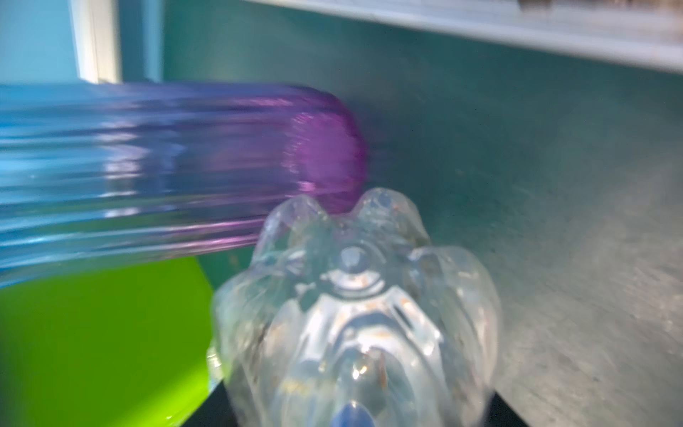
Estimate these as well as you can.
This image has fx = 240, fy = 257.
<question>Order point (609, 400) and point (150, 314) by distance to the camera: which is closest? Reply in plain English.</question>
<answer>Between point (609, 400) and point (150, 314), the one that comes first in depth is point (609, 400).</answer>
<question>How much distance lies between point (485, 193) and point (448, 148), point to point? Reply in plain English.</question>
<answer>As the crow flies, point (485, 193) to point (448, 148) is 3.4 centimetres.</answer>
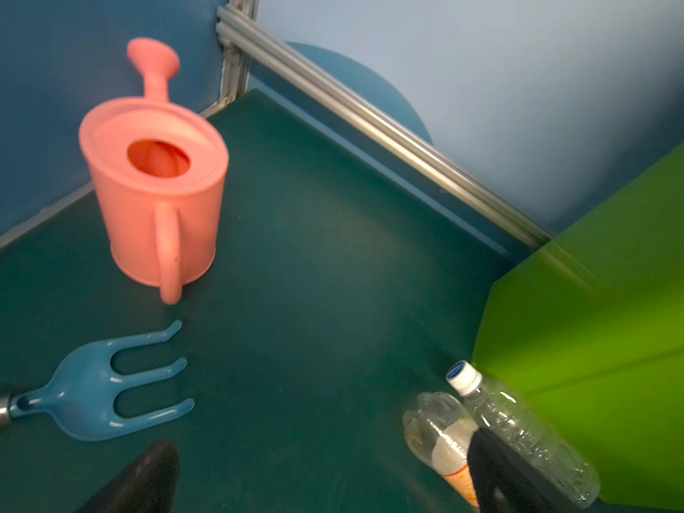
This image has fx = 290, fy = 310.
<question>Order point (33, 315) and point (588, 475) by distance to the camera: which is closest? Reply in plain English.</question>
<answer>Between point (33, 315) and point (588, 475), the one that comes first in depth is point (33, 315).</answer>
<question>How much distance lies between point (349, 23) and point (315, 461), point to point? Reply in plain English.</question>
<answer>As the crow flies, point (349, 23) to point (315, 461) is 52.5 centimetres.</answer>
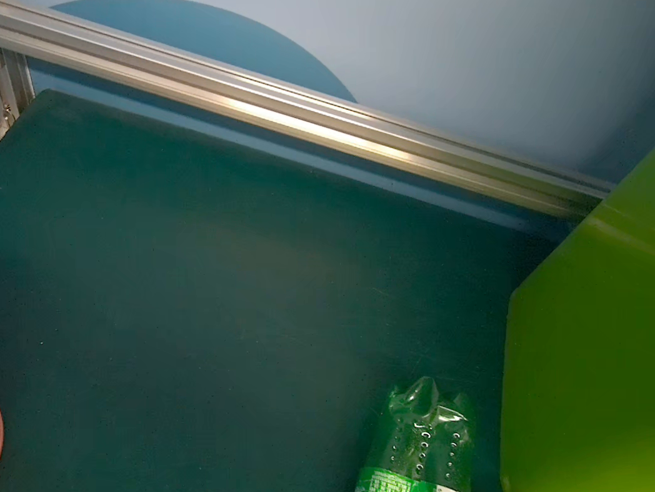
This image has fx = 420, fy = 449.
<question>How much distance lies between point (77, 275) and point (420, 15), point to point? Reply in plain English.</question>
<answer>As the crow flies, point (77, 275) to point (420, 15) is 34.2 centimetres.</answer>
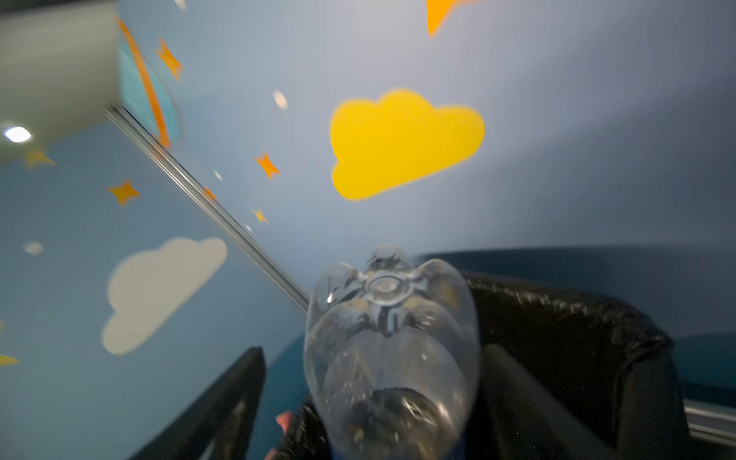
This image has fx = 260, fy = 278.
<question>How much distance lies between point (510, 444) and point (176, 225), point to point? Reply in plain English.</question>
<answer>As the crow flies, point (510, 444) to point (176, 225) is 81.2 centimetres.</answer>
